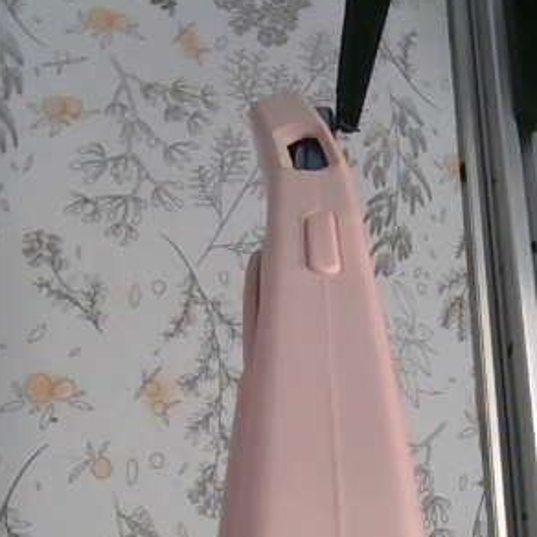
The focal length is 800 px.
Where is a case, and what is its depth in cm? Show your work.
Position in the image: (322, 486)
Opposite edges: (228, 454), (411, 454)
Span in pixels = 411 - 228 = 183 px
True span ≈ 1.5 cm
Depth = focal length * true span / span in pixels = 800 * 1.5 / 183 = 6.6 cm
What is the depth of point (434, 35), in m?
0.447
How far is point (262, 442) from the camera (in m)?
0.065
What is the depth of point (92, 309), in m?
0.348
